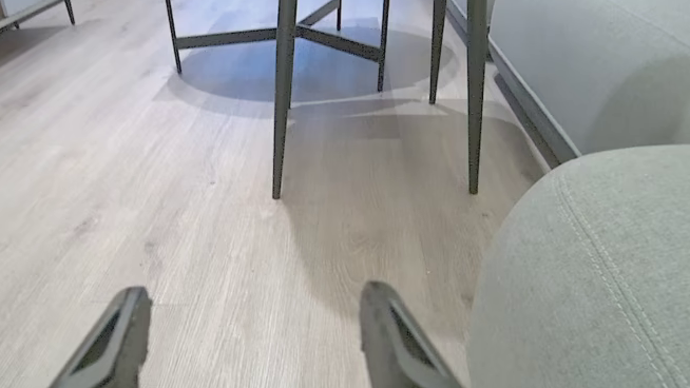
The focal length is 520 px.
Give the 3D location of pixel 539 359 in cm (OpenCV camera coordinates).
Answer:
(13.2, 11.4, 38.1)

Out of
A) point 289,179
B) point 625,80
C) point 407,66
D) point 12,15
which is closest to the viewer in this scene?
point 625,80

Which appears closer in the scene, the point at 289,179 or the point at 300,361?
the point at 300,361

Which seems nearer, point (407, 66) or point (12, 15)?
point (407, 66)

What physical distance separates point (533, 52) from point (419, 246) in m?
0.559

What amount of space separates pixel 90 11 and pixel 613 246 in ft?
9.837

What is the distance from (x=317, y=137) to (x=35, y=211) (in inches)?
26.13

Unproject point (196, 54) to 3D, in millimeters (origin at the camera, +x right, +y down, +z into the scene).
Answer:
(-558, -530, 1913)

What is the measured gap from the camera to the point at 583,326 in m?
0.351

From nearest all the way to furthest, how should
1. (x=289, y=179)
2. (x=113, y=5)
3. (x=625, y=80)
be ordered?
1. (x=625, y=80)
2. (x=289, y=179)
3. (x=113, y=5)

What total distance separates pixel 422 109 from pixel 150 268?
0.821 m

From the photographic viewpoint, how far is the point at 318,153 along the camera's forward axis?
1200 millimetres

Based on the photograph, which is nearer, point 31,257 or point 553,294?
point 553,294

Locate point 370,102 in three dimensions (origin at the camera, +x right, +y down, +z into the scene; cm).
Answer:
(6.3, -24.4, 143.5)

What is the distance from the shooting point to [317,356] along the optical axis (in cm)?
69.8

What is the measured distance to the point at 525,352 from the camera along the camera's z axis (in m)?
0.404

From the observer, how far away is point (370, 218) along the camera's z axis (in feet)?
3.214

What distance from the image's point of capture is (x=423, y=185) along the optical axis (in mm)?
1076

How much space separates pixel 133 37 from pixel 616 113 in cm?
196.4

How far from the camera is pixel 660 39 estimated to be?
0.782 meters

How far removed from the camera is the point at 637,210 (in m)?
0.388

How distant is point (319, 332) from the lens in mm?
735

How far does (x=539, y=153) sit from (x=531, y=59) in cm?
20.6
